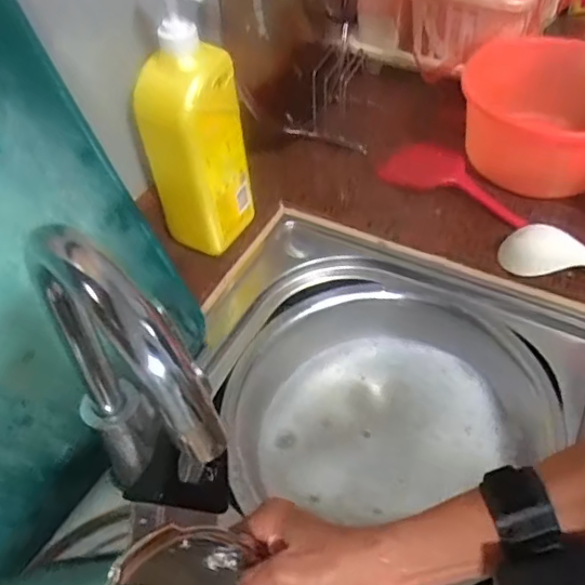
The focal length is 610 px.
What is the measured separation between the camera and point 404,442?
64.2 centimetres

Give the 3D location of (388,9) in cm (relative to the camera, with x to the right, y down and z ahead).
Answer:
(13.4, -39.4, 83.7)

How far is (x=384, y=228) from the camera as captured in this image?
2.543 feet

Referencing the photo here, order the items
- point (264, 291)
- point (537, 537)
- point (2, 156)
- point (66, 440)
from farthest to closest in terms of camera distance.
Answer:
point (264, 291) → point (66, 440) → point (2, 156) → point (537, 537)

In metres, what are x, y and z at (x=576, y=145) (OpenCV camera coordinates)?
(0.310, -0.161, 0.649)

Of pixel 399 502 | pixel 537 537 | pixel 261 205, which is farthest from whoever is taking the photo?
pixel 261 205

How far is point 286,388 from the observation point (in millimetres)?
694

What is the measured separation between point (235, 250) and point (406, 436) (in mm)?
297

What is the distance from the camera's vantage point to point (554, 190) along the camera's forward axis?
0.719 m

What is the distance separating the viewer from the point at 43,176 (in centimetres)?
49.1

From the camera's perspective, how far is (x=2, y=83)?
450mm

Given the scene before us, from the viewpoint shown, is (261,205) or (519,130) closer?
(519,130)

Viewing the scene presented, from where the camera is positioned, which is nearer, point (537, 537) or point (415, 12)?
point (537, 537)

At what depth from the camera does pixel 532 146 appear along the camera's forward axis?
0.668m

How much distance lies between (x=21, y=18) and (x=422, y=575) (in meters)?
0.462

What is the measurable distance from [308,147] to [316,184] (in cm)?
6.0

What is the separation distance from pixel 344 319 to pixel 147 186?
26.7 centimetres

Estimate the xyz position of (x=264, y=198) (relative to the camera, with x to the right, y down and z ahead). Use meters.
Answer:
(-0.035, -0.118, 0.771)

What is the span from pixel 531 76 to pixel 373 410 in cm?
47.3

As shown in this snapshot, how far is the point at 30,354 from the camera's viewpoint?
0.497 metres

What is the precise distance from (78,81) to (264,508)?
0.428 meters

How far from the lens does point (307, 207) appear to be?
0.774m

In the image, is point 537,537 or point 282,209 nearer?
point 537,537
